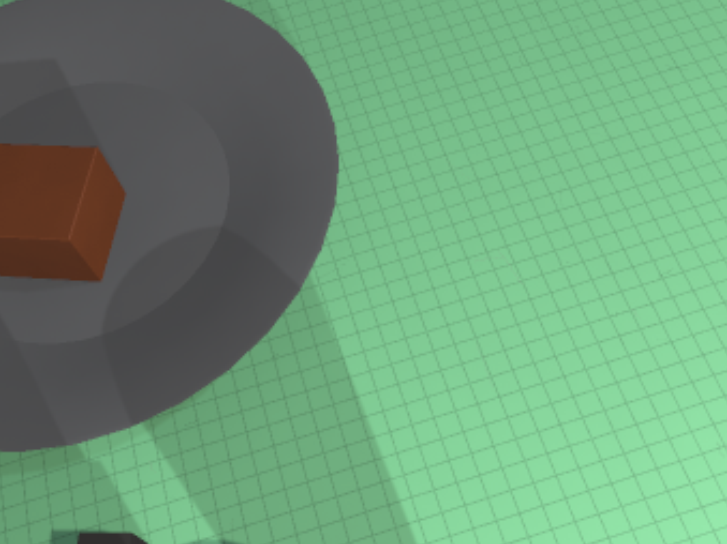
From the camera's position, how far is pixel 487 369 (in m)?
0.374

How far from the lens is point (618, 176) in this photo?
16.27 inches

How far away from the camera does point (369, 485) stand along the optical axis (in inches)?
13.99

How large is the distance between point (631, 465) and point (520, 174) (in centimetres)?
14.5

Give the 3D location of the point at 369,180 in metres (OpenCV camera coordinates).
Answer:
(0.003, -0.044, 0.426)

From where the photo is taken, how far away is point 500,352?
0.377 metres

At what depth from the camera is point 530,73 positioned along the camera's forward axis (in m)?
0.447

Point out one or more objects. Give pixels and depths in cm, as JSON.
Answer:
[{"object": "plate", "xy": [181, 243], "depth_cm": 41.5}]

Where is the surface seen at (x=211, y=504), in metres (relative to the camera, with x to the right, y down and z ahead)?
(-0.062, 0.095, 0.358)

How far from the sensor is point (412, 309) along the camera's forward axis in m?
0.391

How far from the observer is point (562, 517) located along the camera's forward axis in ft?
1.121

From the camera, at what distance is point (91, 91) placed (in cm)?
46.6
